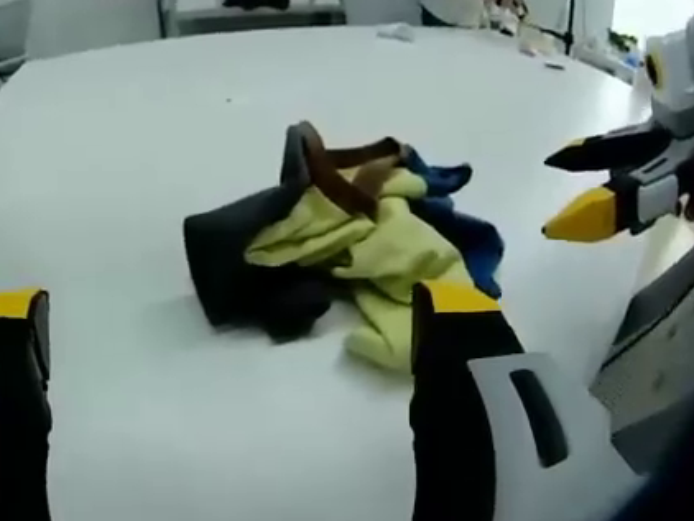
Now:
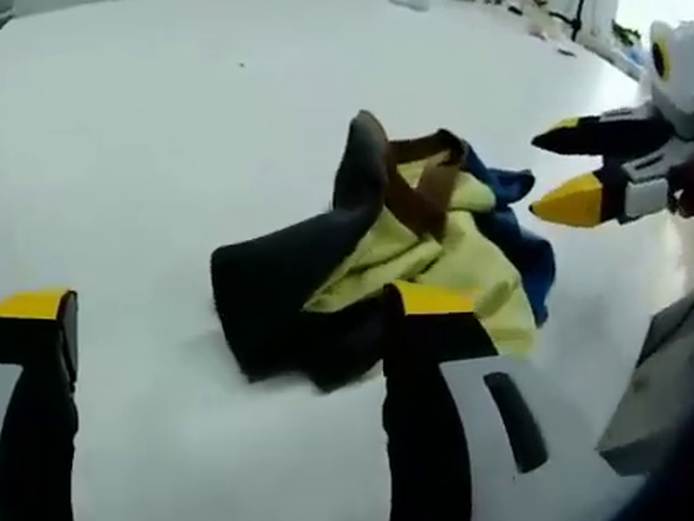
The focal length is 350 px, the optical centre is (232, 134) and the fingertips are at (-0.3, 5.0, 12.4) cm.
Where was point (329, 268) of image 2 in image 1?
[262, 227]
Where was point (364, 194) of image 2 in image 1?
[290, 175]
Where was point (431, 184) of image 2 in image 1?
[367, 177]
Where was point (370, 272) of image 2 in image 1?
[309, 241]
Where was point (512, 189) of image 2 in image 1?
[450, 180]
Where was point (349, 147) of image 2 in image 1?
[286, 145]
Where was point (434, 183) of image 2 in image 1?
[370, 176]
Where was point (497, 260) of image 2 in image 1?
[429, 236]
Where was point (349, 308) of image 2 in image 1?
[287, 265]
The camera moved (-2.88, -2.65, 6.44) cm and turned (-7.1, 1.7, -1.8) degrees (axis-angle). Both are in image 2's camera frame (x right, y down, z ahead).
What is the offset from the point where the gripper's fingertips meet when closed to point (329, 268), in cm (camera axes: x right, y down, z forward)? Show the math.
Match in image 1: (262, 227)
Lens distortion: too large to triangulate
Depth ≈ 13.3 cm
Right of the camera ≈ 4.0 cm
Down from the camera ≈ 5.5 cm
From the fingertips = (right, down, depth) - fingertips = (4.0, 5.5, 13.3) - (-0.3, 5.0, 12.4) = (4.3, 0.5, 0.9) cm
Would closing now pinch that exact spot? maybe
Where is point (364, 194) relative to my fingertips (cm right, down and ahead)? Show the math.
Match in image 1: (290, 175)
Lens distortion: too large to triangulate
Depth ≈ 14.4 cm
Right of the camera ≈ 5.7 cm
Down from the camera ≈ 2.6 cm
From the fingertips = (right, down, depth) - fingertips = (5.7, 2.6, 14.4) - (-0.3, 5.0, 12.4) = (6.0, -2.4, 2.0) cm
Would closing now pinch that exact spot? no
